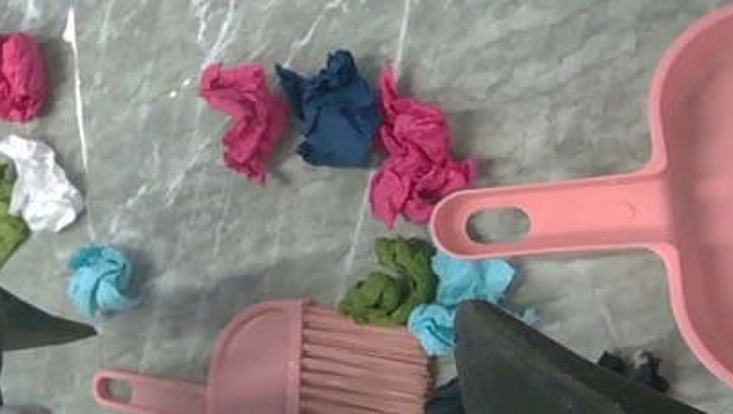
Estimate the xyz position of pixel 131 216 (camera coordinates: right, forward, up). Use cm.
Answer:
(-13.2, 42.8, -0.5)

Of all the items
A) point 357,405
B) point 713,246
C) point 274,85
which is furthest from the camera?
point 274,85

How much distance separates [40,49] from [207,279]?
0.616ft

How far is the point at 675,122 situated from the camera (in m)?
0.303

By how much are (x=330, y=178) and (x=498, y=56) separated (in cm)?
9.4

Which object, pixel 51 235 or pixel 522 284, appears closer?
pixel 522 284

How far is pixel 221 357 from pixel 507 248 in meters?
0.169

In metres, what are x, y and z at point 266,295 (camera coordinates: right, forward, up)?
(-0.051, 0.391, -0.044)

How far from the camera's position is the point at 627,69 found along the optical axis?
12.96 inches

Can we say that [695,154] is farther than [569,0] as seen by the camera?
No

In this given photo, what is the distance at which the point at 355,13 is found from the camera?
0.378 m

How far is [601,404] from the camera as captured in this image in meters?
0.095

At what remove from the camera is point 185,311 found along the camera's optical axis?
409 mm

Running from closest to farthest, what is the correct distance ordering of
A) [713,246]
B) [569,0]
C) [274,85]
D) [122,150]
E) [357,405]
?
[713,246]
[569,0]
[357,405]
[274,85]
[122,150]

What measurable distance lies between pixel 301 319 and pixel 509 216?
0.114m

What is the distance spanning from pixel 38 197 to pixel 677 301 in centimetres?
33.2

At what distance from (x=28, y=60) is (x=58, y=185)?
0.248 feet

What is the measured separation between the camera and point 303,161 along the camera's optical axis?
0.385 m

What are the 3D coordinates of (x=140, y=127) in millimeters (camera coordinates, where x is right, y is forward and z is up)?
(-127, 427, 45)

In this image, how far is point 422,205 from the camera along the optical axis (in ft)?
1.090

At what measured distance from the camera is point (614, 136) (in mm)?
330

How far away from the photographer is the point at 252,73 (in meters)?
0.367

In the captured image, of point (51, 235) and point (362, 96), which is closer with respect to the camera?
point (362, 96)
